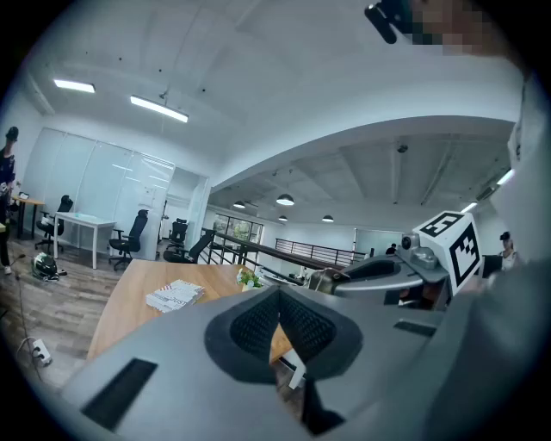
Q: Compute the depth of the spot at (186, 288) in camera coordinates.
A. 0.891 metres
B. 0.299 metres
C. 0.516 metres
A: C
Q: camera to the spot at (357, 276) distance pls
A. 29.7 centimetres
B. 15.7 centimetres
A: B
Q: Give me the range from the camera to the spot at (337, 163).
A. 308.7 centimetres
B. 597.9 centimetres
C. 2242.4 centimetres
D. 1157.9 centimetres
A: A
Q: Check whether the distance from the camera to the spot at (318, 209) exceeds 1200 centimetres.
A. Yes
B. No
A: B
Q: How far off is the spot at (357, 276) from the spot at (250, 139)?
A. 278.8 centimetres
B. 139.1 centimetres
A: A
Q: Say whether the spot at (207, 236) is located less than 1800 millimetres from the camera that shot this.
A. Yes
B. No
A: B
